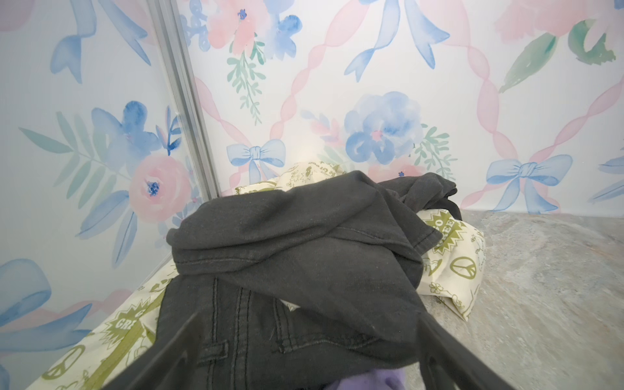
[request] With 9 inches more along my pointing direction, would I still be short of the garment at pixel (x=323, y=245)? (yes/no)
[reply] No
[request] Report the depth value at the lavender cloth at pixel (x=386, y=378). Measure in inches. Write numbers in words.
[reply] Seven inches
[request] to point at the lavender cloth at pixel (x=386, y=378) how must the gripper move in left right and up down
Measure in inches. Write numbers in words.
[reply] Right by two inches, then down by four inches
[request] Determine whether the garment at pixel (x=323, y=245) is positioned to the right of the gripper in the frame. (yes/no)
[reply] Yes
